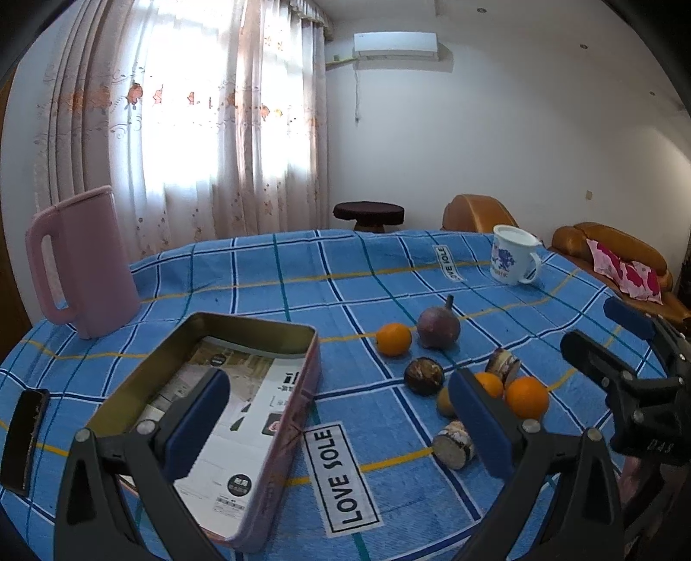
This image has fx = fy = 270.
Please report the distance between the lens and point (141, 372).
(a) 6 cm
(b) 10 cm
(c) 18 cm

(c) 18 cm

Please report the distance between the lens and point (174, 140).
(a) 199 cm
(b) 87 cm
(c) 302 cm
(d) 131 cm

(b) 87 cm

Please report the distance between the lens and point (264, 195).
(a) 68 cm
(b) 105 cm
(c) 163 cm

(c) 163 cm

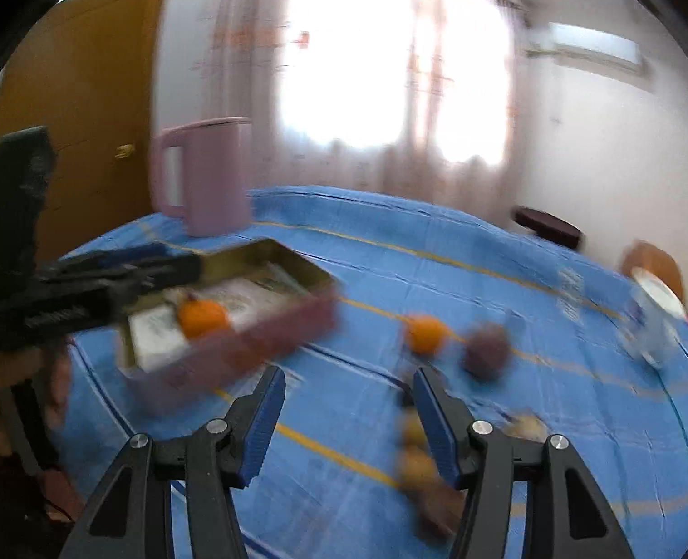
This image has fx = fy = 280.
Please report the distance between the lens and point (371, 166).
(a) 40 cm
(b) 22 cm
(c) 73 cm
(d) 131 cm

(d) 131 cm

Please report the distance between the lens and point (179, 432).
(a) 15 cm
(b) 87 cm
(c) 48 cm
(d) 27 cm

(a) 15 cm

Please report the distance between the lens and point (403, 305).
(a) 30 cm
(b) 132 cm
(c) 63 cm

(a) 30 cm

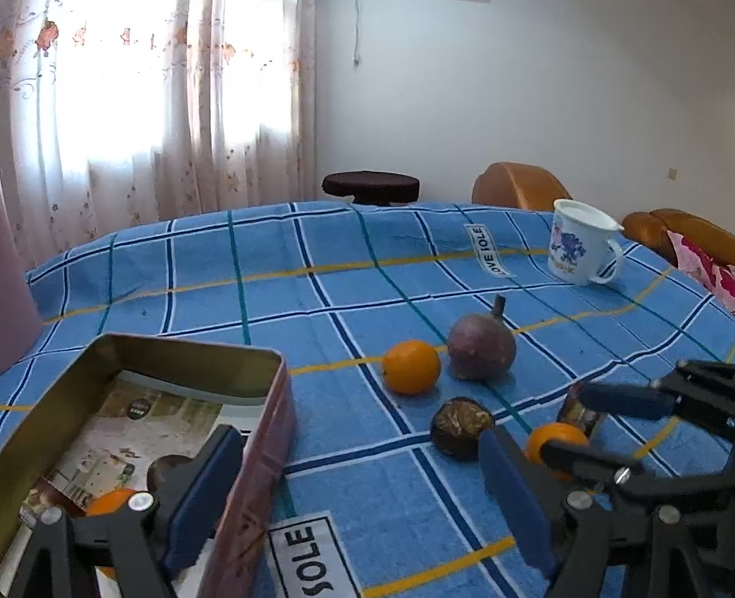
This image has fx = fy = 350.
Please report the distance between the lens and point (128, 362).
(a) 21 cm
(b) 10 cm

(a) 21 cm

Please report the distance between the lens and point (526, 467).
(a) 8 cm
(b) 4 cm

(a) 8 cm

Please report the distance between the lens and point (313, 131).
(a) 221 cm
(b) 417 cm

(a) 221 cm

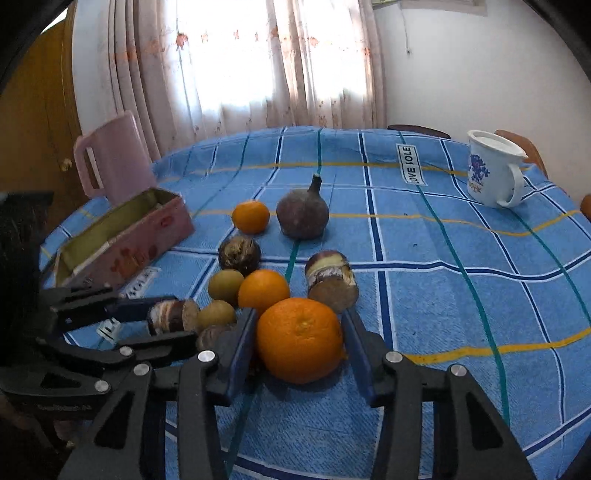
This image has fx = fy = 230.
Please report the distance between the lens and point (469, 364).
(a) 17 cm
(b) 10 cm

(b) 10 cm

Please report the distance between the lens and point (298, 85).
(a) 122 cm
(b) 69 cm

(a) 122 cm

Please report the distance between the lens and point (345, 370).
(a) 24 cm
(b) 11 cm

(b) 11 cm

